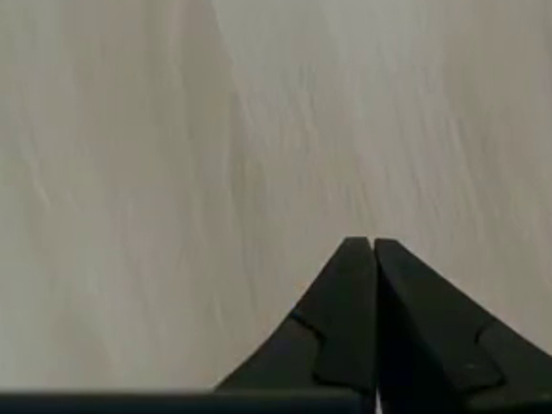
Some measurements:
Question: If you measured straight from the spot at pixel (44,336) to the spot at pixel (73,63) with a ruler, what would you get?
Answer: About 7 centimetres.

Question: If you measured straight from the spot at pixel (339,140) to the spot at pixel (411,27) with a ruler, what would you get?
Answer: About 3 centimetres.

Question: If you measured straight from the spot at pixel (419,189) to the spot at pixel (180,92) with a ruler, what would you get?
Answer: About 7 centimetres.

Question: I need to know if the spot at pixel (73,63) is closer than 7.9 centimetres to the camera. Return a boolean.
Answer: False

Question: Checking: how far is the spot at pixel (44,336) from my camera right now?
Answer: About 17 centimetres.

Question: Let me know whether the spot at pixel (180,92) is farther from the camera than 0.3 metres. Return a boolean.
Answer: False

